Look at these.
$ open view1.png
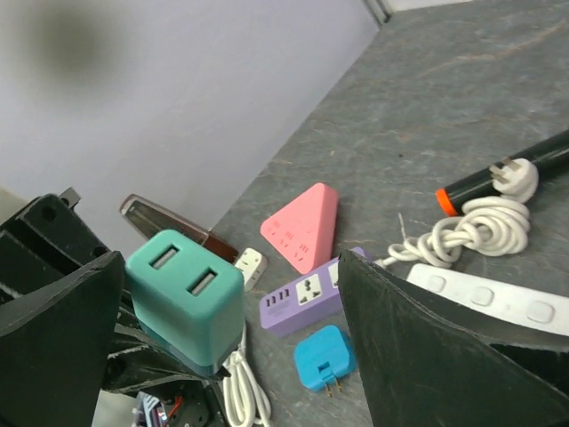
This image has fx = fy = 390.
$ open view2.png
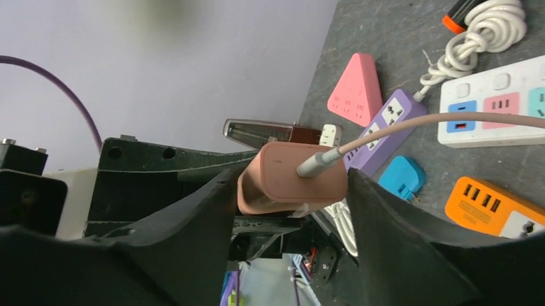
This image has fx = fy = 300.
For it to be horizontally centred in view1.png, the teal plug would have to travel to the right.
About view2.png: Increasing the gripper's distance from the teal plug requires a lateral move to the left.
